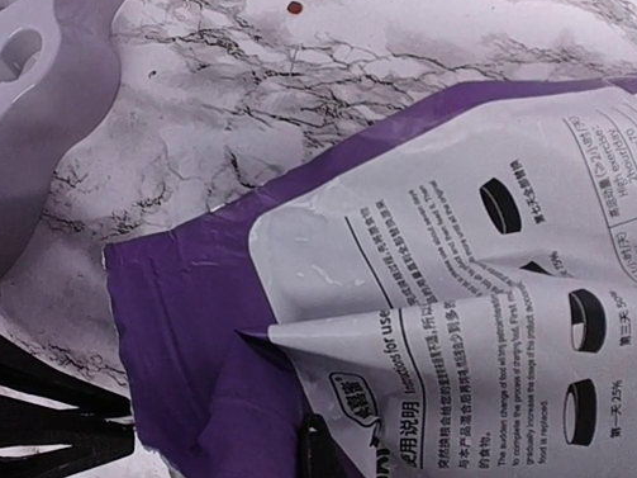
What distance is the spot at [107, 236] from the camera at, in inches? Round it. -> Depth: 9 inches.
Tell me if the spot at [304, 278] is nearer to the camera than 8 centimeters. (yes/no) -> no
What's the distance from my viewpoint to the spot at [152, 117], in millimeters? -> Roughly 232 millimeters.
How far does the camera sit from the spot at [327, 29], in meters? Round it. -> Depth: 0.24 meters.
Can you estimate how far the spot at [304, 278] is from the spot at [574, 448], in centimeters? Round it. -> ~9 centimeters
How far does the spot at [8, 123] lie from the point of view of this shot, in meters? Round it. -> 0.18 meters or so.
